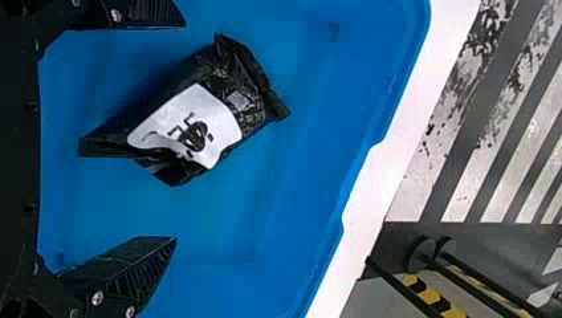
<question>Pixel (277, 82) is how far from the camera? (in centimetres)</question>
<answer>26.4</answer>
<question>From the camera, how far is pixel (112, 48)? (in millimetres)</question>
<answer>186</answer>
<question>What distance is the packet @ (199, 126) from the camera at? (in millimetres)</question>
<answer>197</answer>
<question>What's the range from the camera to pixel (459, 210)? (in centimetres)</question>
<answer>234.5</answer>
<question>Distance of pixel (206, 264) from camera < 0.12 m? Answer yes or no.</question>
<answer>No</answer>
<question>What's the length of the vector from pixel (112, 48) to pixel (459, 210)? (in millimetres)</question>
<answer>2720</answer>
